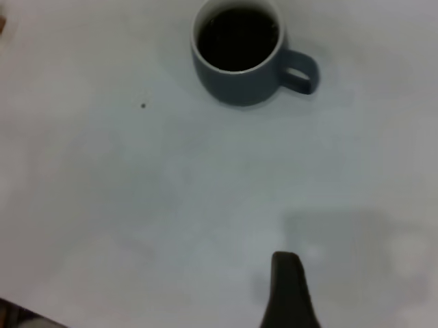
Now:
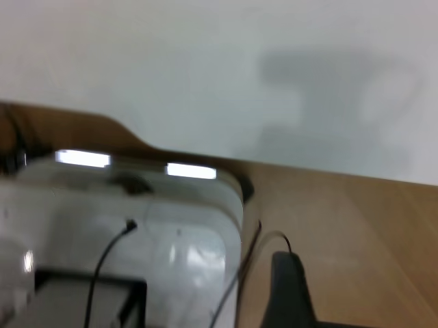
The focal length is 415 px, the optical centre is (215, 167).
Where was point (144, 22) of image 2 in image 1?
[160, 265]
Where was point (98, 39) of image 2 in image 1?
[116, 270]
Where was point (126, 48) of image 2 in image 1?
[138, 284]
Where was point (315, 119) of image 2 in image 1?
out of view
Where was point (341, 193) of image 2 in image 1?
out of view
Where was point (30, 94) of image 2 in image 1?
[38, 303]
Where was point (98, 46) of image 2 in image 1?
[113, 276]
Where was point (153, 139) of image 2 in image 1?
out of view
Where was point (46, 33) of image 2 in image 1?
[73, 254]
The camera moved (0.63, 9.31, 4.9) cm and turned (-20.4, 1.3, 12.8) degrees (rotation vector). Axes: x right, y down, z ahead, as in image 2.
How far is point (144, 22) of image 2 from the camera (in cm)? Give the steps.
Same point in image 1: (160, 265)
Lens distortion: small
With the camera's turn undone = (160, 265) rotated by (20.4, -1.3, -12.8) degrees = (158, 127)
Shift in y = 127 - 22 = 105 px
Pixels from centre = 127 - 167 = -40 px
Depth = (focal length * move down - pixels from centre * move ahead) / shift = (415 * 9.31 - (-40) * 4.9) / 105 = (3863.65 - (-196)) / 105 = 4059.65 / 105 = 38.7 cm
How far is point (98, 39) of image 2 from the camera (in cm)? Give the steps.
Same point in image 1: (116, 270)
Lens distortion: small
With the camera's turn undone = (116, 270) rotated by (20.4, -1.3, -12.8) degrees = (118, 141)
Shift in y = 141 - 39 = 102 px
Pixels from centre = 141 - 167 = -26 px
Depth = (focal length * move down - pixels from centre * move ahead) / shift = (415 * 9.31 - (-26) * 4.9) / 102 = (3863.65 - (-127.4)) / 102 = 3991.05 / 102 = 39.1 cm
